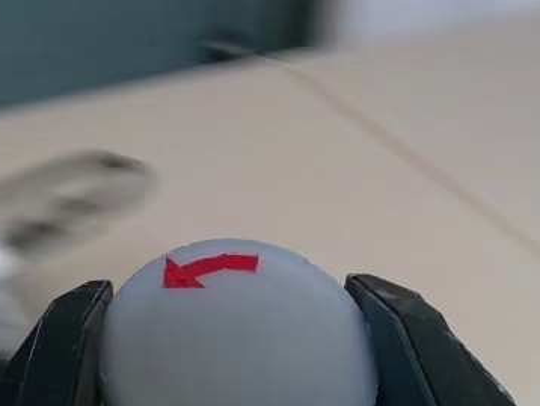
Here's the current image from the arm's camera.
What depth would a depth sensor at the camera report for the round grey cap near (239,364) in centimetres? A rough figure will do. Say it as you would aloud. Ten centimetres.
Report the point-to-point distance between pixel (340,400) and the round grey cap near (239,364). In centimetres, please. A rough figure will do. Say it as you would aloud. Two centimetres.
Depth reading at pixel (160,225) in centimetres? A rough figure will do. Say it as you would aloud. Fifty-four centimetres.
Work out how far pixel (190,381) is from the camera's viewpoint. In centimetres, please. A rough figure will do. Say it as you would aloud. Ten centimetres.
